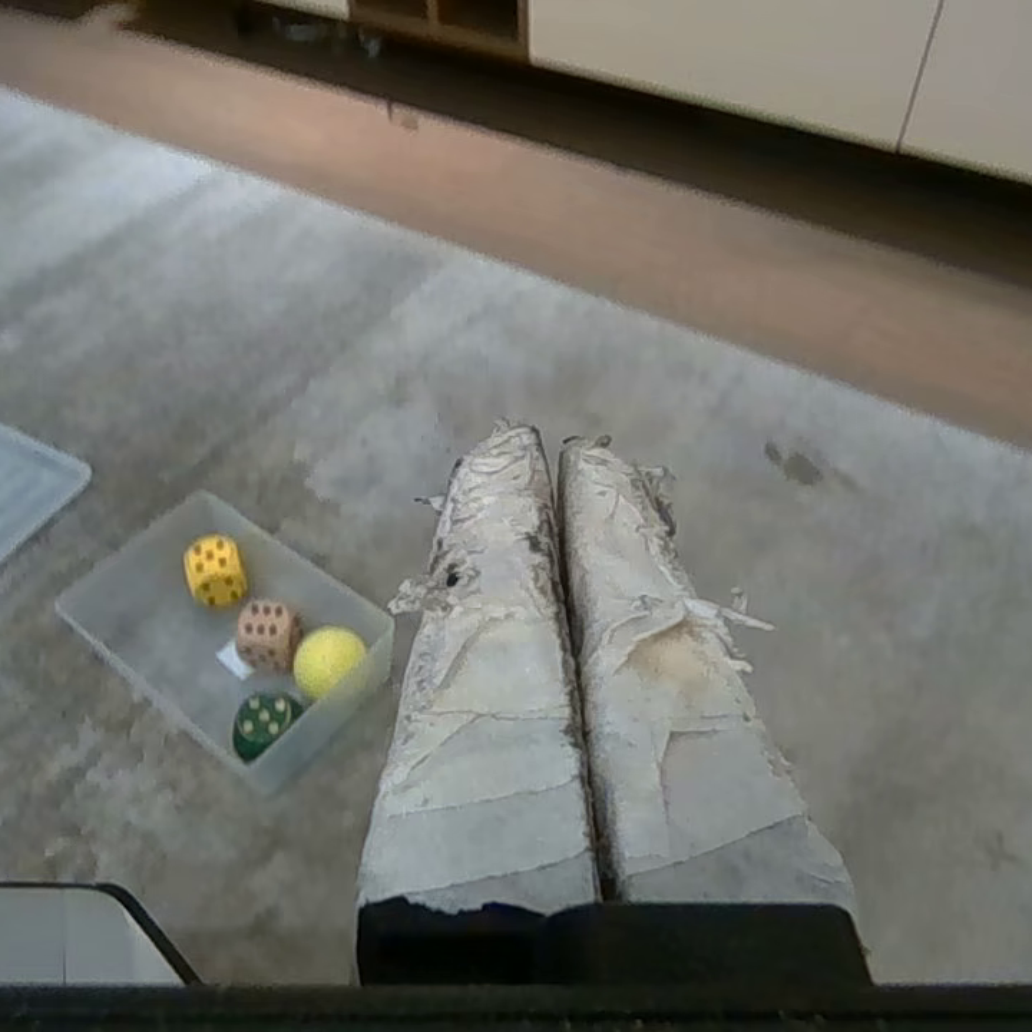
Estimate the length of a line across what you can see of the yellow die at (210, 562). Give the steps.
True span ≈ 7.1 cm
Edge pixels: (203, 536), (224, 606)
Span in pixels = √((224 - 203)² + (606 - 536)²) = 73 px
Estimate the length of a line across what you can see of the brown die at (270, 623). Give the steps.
True span ≈ 6.4 cm
Edge pixels: (258, 668), (277, 600)
Span in pixels = √((277 - 258)² + (668 - 600)²) = 71 px
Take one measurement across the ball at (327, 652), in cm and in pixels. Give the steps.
True span ≈ 6.6 cm
Edge pixels: (296, 684), (350, 631)
Span in pixels = √((350 - 296)² + (684 - 631)²) = 76 px
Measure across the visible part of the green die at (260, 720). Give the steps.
True span ≈ 6.0 cm
Edge pixels: (234, 747), (287, 695)
Span in pixels = √((287 - 234)² + (747 - 695)²) = 74 px
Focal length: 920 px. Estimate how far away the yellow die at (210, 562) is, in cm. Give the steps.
Distance from the camera = focal length · true span / span in pixels = 920 · 7.1 / 73 = 89.5 cm
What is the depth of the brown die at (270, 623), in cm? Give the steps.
Distance from the camera = focal length · true span / span in pixels = 920 · 6.4 / 71 = 82.9 cm
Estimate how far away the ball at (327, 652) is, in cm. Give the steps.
Distance from the camera = focal length · true span / span in pixels = 920 · 6.6 / 76 = 79.9 cm
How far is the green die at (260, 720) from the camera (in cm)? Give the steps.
Distance from the camera = focal length · true span / span in pixels = 920 · 6.0 / 74 = 74.6 cm
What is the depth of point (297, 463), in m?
1.046
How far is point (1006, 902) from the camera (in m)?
0.698
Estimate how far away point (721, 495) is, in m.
0.981
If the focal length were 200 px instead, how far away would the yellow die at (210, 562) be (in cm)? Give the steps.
Distance from the camera = focal length · true span / span in pixels = 200 · 7.1 / 73 = 19.5 cm
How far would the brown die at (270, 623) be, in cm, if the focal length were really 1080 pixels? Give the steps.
Distance from the camera = focal length · true span / span in pixels = 1080 · 6.4 / 71 = 97.4 cm
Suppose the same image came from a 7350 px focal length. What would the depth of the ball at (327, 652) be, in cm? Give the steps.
Distance from the camera = focal length · true span / span in pixels = 7350 · 6.6 / 76 = 638.3 cm
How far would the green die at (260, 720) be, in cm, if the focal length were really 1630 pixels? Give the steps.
Distance from the camera = focal length · true span / span in pixels = 1630 · 6.0 / 74 = 132.2 cm
